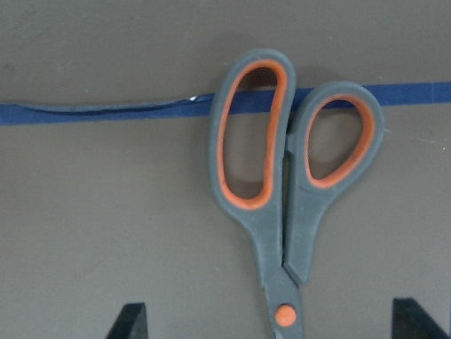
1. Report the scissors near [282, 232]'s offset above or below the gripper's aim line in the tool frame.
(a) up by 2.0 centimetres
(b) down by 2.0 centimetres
(a) up by 2.0 centimetres
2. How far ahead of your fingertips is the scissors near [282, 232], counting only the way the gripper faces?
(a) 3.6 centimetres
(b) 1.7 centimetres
(a) 3.6 centimetres
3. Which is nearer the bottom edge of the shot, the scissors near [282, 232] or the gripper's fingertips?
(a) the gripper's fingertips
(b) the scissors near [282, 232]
(a) the gripper's fingertips
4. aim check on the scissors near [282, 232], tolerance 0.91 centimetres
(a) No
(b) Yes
(a) No
